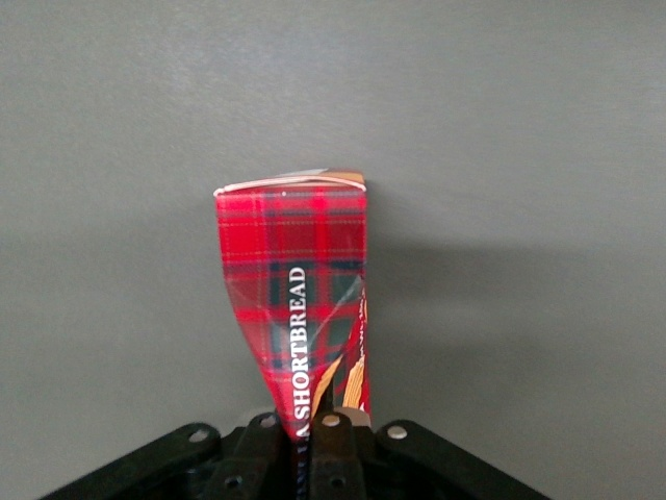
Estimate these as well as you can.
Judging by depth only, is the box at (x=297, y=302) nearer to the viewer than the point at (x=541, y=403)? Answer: yes
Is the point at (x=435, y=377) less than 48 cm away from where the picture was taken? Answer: yes
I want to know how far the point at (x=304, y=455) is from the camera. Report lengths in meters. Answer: It's 0.116 m away.
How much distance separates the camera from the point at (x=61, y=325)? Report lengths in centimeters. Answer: Close to 23.9 cm.
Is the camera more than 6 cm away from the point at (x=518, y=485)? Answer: yes
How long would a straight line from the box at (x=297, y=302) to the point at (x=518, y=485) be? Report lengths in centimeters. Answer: I'd say 6.8 cm.
